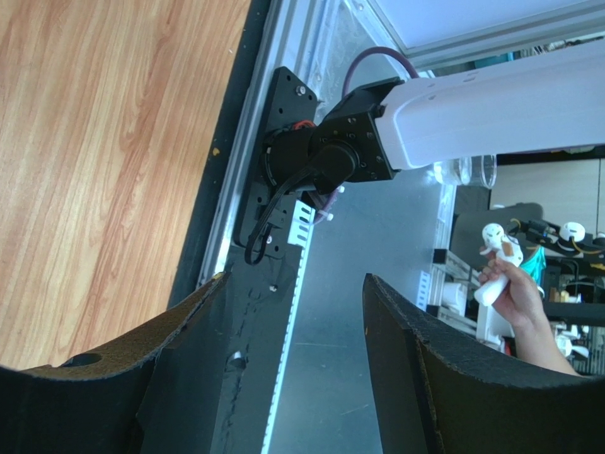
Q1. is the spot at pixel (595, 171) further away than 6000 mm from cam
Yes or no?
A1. no

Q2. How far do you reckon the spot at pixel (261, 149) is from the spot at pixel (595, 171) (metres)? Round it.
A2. approximately 4.29 m

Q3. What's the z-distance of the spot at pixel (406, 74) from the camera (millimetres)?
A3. approximately 684 mm

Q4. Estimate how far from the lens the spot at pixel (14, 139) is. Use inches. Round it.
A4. approximately 10 in

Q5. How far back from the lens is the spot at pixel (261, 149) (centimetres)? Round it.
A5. approximately 42 cm

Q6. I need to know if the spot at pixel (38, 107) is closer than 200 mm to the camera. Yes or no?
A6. no

